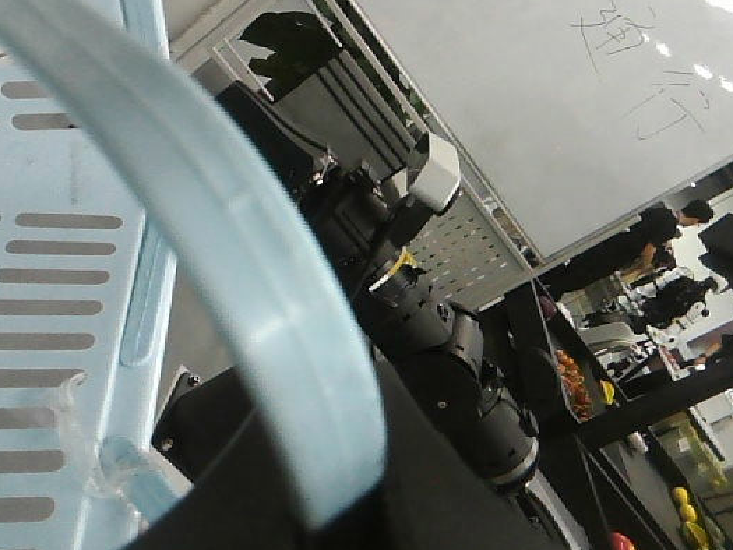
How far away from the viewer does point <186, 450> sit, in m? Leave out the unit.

0.481

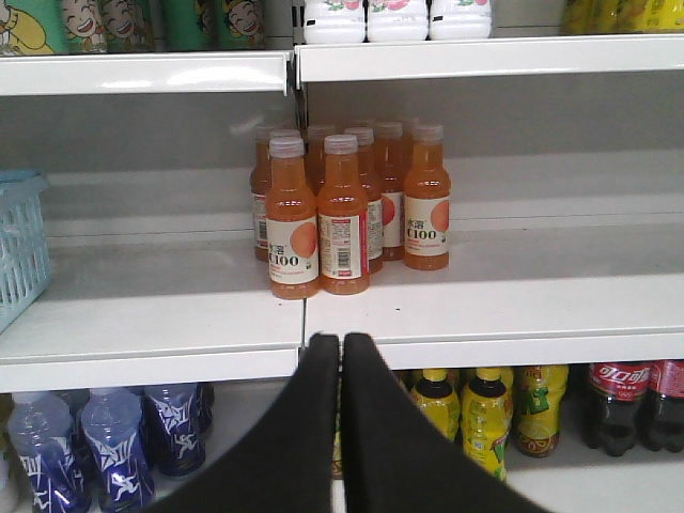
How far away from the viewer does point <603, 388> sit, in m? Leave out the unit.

0.763

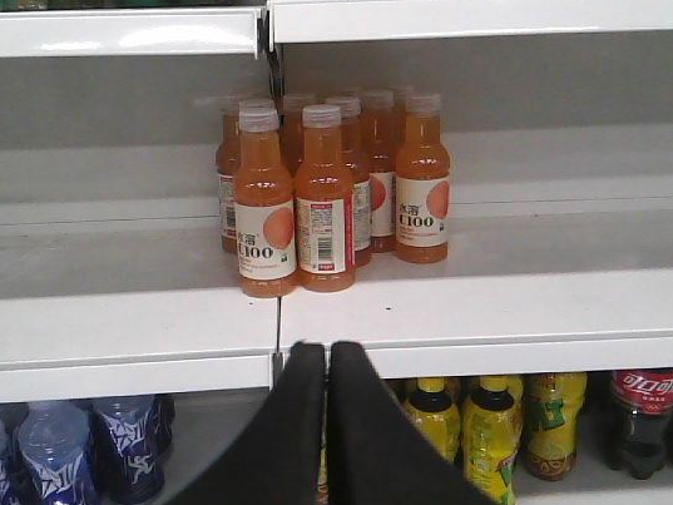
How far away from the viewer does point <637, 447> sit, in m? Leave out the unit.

0.802

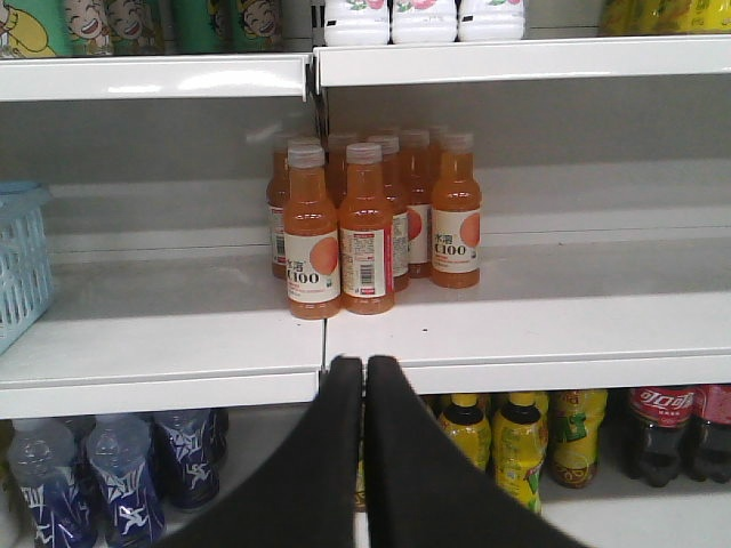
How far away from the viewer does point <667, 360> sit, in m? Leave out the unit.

0.570

